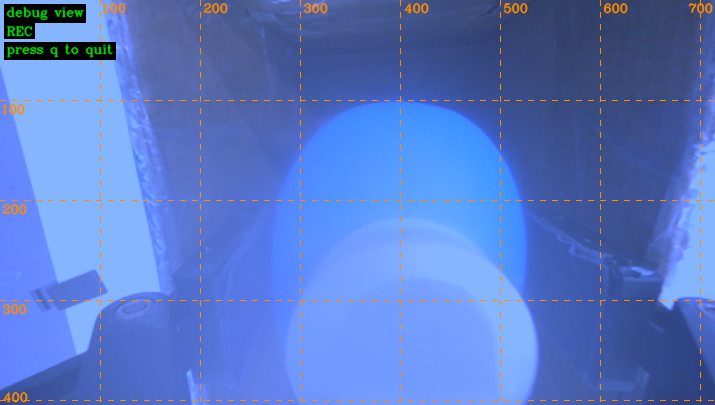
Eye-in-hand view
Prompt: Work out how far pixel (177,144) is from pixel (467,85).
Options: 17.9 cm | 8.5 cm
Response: 17.9 cm

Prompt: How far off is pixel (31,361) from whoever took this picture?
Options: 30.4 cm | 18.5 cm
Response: 30.4 cm

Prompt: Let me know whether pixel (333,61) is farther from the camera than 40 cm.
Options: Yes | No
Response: No

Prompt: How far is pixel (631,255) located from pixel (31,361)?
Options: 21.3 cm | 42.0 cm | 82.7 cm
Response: 42.0 cm

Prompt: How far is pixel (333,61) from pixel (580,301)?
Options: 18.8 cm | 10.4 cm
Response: 18.8 cm

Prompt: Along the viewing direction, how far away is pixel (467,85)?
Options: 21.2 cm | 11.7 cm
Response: 21.2 cm

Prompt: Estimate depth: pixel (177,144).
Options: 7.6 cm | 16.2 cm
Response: 7.6 cm

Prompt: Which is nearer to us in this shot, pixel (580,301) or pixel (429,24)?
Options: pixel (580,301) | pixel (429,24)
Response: pixel (580,301)

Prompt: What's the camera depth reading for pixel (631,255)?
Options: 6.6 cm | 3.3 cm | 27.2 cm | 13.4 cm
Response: 6.6 cm

